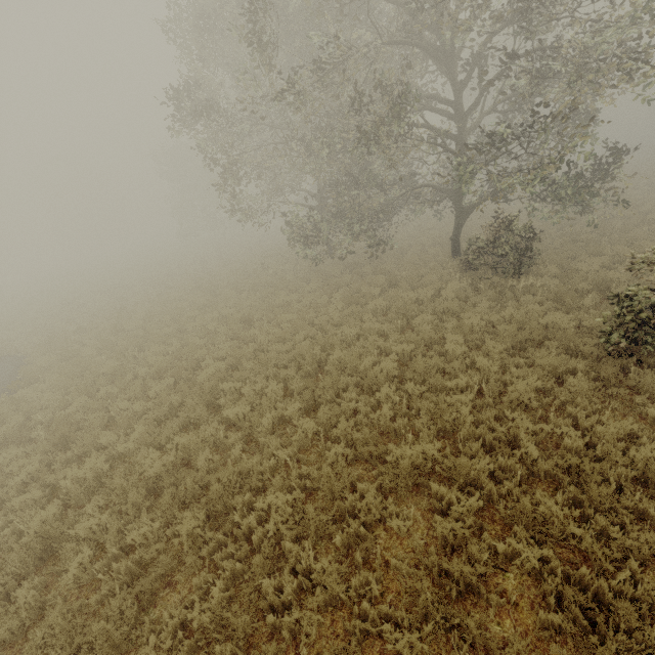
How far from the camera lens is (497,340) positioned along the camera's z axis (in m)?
8.85

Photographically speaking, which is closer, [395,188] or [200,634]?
[200,634]

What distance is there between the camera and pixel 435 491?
17.2 ft

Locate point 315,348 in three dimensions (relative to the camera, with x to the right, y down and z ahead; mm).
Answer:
(-352, 628, 9797)

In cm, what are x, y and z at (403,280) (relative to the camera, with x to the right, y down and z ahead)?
(328, -200, 1407)

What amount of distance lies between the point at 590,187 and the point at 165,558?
17.0 metres

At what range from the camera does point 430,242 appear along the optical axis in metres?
19.6

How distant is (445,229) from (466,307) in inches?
528

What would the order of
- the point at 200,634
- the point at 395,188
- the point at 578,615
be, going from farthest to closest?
the point at 395,188 > the point at 200,634 > the point at 578,615

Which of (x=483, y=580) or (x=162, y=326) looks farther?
(x=162, y=326)

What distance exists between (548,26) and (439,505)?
11012 millimetres

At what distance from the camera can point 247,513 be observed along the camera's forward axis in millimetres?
5625

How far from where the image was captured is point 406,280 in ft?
46.1

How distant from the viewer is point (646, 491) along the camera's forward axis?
4.56 m

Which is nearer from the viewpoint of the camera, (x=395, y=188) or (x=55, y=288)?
(x=395, y=188)

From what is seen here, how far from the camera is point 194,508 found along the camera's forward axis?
556 centimetres

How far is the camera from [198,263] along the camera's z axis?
1151 inches

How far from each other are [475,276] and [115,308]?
20543 millimetres

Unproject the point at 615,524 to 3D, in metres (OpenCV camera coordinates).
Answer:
(3.83, 2.62, 4.36)

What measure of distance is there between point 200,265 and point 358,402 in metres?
25.5

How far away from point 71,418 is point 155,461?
3862 mm

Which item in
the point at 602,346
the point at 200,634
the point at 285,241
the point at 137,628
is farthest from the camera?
the point at 285,241

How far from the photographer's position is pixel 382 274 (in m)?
16.4
